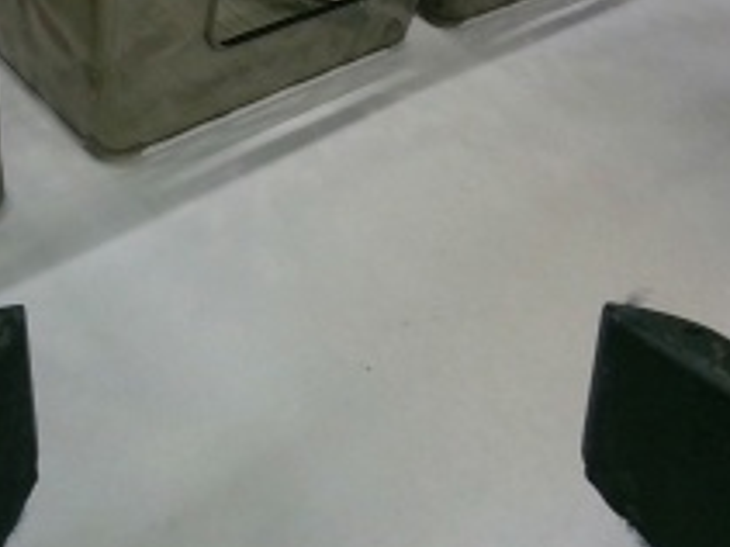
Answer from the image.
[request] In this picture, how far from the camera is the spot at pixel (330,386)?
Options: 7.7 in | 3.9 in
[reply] 7.7 in
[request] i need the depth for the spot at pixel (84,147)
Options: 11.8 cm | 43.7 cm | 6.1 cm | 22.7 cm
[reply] 22.7 cm
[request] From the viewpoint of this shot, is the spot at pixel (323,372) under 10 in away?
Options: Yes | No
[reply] Yes
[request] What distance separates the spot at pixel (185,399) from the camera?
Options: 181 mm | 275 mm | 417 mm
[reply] 181 mm
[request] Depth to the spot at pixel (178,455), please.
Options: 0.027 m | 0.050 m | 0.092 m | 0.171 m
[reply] 0.171 m
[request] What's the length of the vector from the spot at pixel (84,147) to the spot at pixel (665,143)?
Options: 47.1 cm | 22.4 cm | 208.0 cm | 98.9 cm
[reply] 22.4 cm
